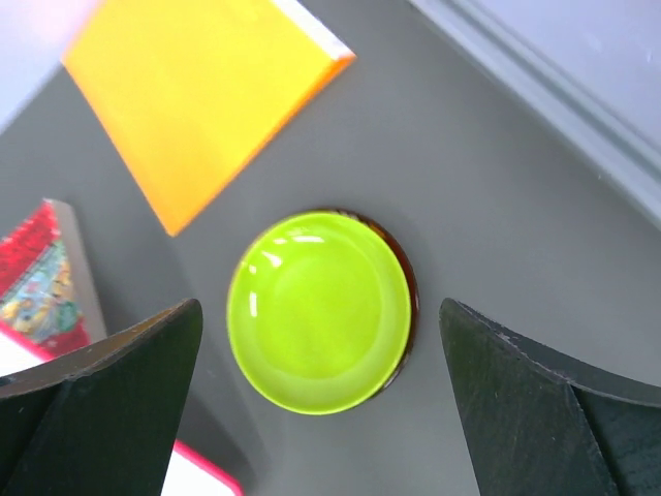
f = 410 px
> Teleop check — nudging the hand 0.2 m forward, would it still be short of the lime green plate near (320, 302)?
No.
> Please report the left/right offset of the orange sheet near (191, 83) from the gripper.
Left by 142 mm.
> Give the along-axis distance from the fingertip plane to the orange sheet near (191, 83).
331 mm.
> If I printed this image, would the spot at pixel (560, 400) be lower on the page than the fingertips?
Yes.
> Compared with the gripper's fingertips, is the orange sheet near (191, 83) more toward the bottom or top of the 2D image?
Top.
